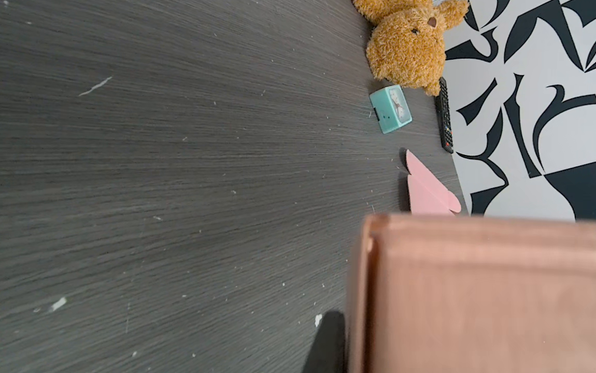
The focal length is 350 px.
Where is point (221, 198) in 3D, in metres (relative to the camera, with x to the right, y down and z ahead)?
(-0.056, 0.007, 0.283)

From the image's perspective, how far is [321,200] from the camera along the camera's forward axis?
1.209 ft

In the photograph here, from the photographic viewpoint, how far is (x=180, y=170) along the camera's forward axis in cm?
26.4

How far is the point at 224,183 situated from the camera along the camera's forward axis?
288 millimetres

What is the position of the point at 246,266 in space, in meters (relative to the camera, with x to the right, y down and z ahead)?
(-0.036, 0.055, 0.288)

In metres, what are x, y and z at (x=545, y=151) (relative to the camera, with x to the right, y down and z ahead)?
(0.517, -0.066, 0.649)

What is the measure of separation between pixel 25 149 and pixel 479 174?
30.46 inches

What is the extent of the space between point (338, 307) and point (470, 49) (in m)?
0.668

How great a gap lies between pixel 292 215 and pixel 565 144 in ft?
2.054

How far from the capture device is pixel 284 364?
29.4 cm

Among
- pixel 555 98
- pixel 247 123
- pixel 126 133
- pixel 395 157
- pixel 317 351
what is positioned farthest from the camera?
pixel 555 98

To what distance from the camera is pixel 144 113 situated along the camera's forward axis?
254 millimetres

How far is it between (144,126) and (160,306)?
0.355ft

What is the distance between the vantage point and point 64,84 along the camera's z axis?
223 millimetres

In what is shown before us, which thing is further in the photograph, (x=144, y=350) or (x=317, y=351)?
(x=144, y=350)

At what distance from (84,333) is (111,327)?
0.012 metres

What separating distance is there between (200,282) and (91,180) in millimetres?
90

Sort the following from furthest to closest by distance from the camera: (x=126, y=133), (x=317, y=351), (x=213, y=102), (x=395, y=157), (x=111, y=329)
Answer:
1. (x=395, y=157)
2. (x=213, y=102)
3. (x=126, y=133)
4. (x=111, y=329)
5. (x=317, y=351)

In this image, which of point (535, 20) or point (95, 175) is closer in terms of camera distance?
point (95, 175)

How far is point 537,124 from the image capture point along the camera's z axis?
655mm

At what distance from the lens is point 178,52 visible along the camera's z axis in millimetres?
281

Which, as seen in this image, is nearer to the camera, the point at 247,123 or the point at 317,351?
the point at 317,351

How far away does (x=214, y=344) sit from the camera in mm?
258
